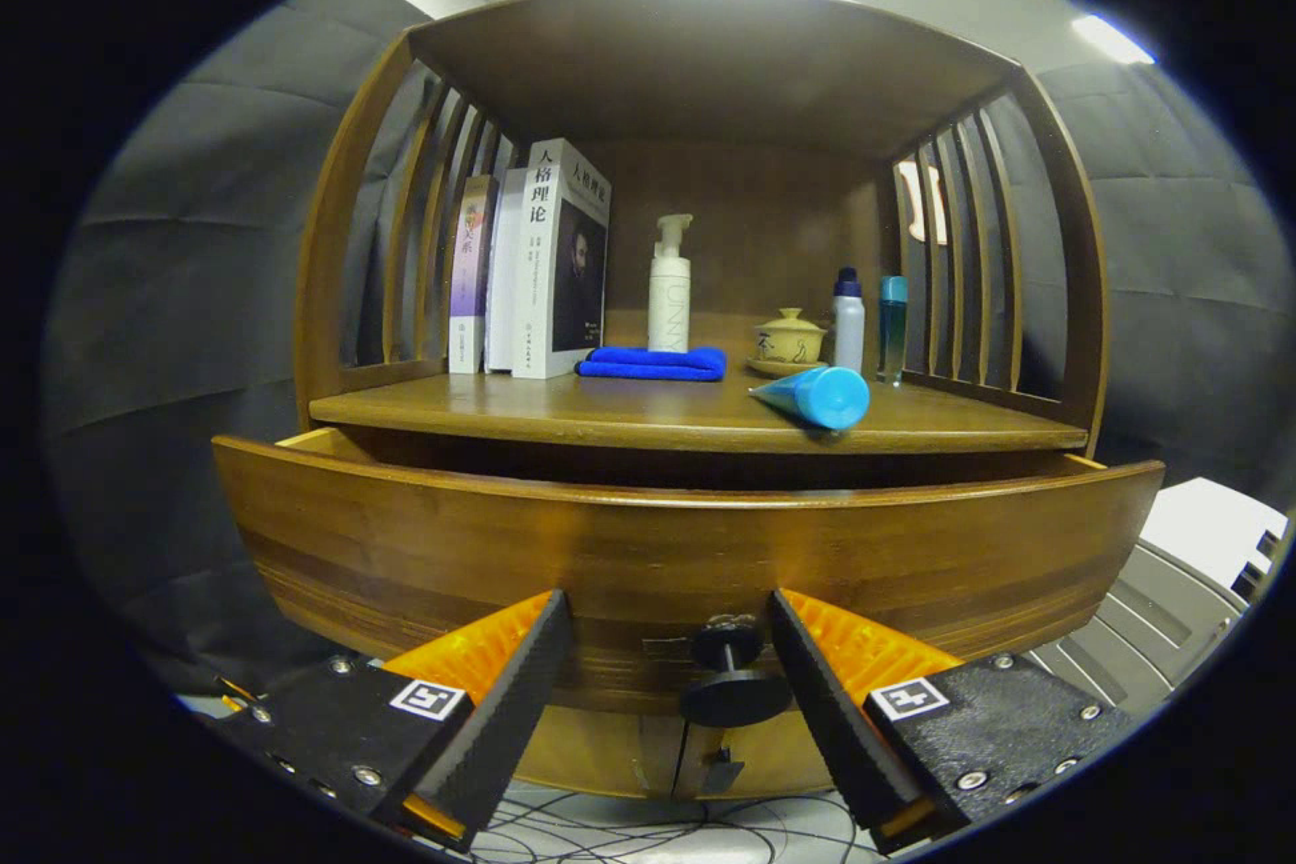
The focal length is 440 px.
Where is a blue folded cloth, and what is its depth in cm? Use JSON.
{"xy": [652, 364], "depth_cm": 40.0}
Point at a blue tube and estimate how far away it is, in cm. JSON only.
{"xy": [816, 395], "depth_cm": 19.6}
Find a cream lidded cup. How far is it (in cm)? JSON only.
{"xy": [788, 336], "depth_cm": 42.3}
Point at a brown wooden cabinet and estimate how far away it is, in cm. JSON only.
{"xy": [334, 222], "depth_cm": 20.5}
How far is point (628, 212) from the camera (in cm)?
52.4
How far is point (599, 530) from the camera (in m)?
0.130
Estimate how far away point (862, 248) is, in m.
0.518
